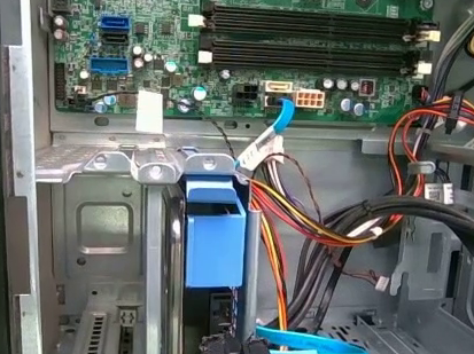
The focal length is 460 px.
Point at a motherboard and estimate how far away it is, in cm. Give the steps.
Location: (232, 15)
Opposite edges: (50, 13), (431, 19)
Apparent size = √((431 − 50)² + (19 − 13)²) = 381 px
Physical size ≈ 24.9 cm
Depth = focal length × physical size / apparent size = 460 × 24.9 / 381 = 30.1 cm
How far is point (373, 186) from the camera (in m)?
0.337
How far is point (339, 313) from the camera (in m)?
0.352
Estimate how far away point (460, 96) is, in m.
0.282
